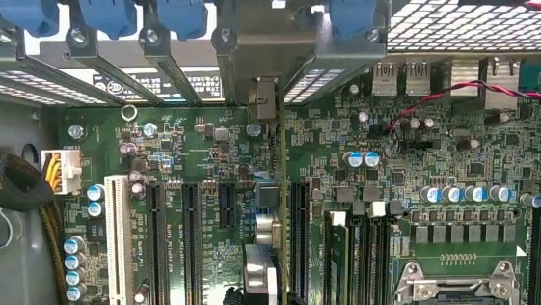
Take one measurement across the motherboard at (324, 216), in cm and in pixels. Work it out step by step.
True size ≈ 26.9 cm
Edge pixels: (71, 194), (531, 235)
Apparent size = √((531 - 71)² + (235 - 194)²) = 462 px
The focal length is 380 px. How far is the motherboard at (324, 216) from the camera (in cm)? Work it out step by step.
Distance = focal length × true size / apparent size = 380 × 26.9 / 462 = 22.1 cm
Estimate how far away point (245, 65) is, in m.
0.12
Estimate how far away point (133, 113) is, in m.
0.21
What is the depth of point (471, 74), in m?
0.19
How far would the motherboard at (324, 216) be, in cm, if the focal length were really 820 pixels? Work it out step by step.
Distance = focal length × true size / apparent size = 820 × 26.9 / 462 = 47.7 cm
